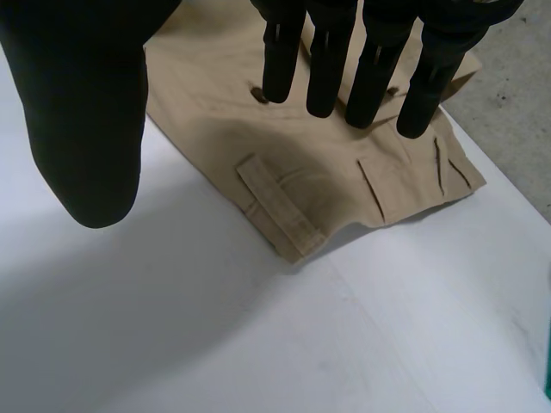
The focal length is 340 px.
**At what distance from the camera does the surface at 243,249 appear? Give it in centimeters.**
18 centimeters, roughly.

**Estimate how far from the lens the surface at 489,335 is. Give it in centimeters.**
It's about 25 centimeters away.

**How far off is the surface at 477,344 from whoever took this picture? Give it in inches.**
Its depth is about 9 inches.

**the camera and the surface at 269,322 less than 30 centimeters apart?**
yes

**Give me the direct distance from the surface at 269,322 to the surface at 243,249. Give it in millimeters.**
It comes to 39 millimeters.

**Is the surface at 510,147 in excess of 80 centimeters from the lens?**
no

